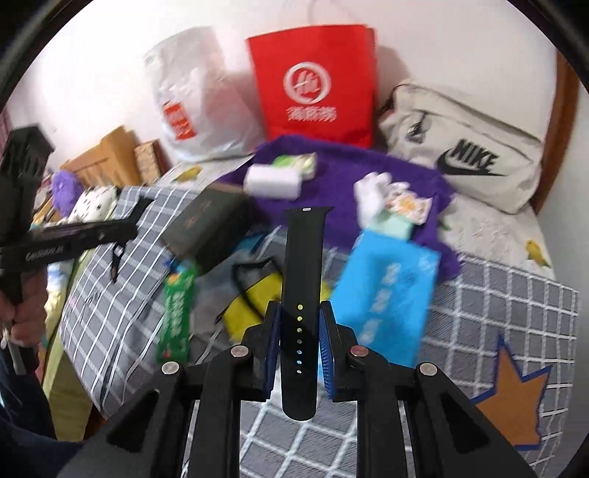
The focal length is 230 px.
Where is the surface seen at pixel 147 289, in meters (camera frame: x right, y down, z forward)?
(-0.223, 0.059, 0.275)

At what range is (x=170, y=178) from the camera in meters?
0.485

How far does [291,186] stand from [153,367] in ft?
1.026

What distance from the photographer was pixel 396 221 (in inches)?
11.12

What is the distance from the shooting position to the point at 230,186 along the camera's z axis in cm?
30.2

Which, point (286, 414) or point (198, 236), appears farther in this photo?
point (198, 236)

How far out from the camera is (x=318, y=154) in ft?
1.383

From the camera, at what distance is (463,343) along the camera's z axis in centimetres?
18.6

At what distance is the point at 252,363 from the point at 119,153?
1.047 metres

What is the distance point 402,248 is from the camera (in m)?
0.206

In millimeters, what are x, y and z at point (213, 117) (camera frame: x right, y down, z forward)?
(-175, -271, 383)

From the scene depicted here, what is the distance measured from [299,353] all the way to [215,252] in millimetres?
199

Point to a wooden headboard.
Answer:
(107,158)

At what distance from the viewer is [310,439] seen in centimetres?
15.5

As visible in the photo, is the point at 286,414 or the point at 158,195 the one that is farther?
the point at 158,195

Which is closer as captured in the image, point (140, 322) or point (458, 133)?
point (140, 322)

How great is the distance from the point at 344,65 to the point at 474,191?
318mm

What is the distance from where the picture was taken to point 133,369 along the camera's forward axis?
0.201m
